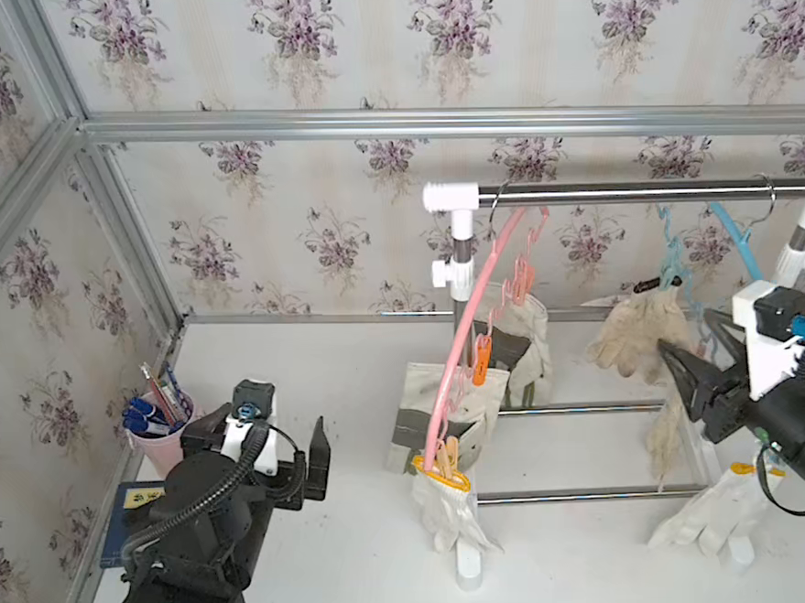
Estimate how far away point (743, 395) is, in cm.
54.6
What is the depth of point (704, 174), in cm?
107.3
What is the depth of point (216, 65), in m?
0.928
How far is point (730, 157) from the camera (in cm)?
105.6
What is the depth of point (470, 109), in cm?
98.3
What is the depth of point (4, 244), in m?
0.774
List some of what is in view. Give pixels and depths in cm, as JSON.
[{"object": "blue pens in bucket", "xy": [164, 409], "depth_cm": 98.3}]
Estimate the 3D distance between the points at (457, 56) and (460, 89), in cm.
4.6
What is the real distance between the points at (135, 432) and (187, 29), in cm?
54.8
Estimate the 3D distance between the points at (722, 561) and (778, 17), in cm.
73.8
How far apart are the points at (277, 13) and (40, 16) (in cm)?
29.3
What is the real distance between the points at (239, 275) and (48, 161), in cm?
37.1
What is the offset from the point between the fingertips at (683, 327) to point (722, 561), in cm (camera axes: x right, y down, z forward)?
14.5, 30.0, 29.3
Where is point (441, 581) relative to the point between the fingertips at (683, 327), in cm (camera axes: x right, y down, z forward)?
-24.1, 32.4, 27.9
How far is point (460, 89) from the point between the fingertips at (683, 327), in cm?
54.8
